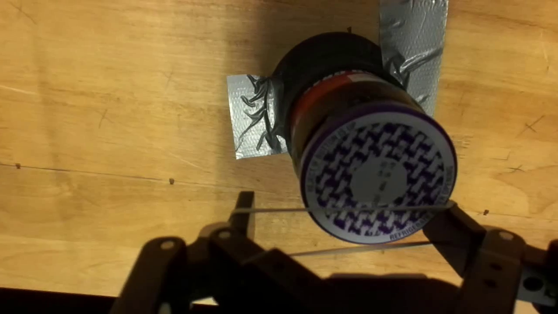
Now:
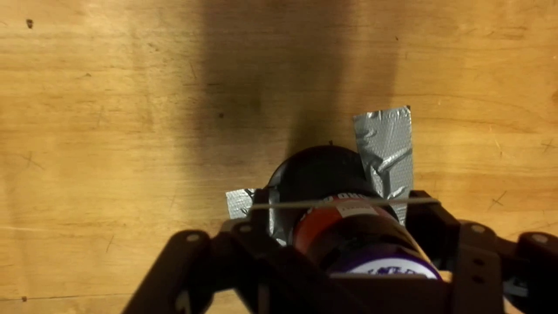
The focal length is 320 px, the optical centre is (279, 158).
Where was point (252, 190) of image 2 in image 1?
[255, 77]
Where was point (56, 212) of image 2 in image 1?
[48, 75]
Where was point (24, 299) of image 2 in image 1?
[18, 166]
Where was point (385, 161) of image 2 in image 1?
[409, 60]
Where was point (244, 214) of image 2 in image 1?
[244, 104]
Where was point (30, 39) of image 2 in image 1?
out of view
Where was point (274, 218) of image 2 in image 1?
[276, 111]
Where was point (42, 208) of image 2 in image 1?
[34, 69]
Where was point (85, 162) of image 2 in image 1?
[78, 19]
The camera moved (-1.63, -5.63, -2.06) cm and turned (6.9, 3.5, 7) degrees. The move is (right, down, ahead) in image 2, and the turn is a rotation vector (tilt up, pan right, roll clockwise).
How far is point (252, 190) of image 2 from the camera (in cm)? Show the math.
In image 1: (255, 77)
Lens distortion: small
With the camera's turn undone = (255, 77) rotated by (-6.9, -3.5, -7) degrees = (229, 121)
Parallax in y = 121 − 190 = -69 px
Pixels from centre = 121 − 158 = -37 px
Depth = (focal length × move down − pixels from centre × move ahead) ÷ parallax = (320 × (-5.63) − (-37) × (-2.06)) ÷ (-69) = (-1801.6 − 76.22) ÷ (-69) = -1877.82 ÷ (-69) = 27.2 cm
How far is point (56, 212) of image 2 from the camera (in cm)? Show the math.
In image 1: (48, 75)
Lens distortion: small
With the camera's turn undone = (48, 75) rotated by (-6.9, -3.5, -7) degrees = (15, 143)
Parallax in y = 143 − 212 = -69 px
Pixels from centre = 143 − 158 = -15 px
Depth = (focal length × move down − pixels from centre × move ahead) ÷ parallax = (320 × (-5.63) − (-15) × (-2.06)) ÷ (-69) = (-1801.6 − 30.9) ÷ (-69) = -1832.5 ÷ (-69) = 26.6 cm
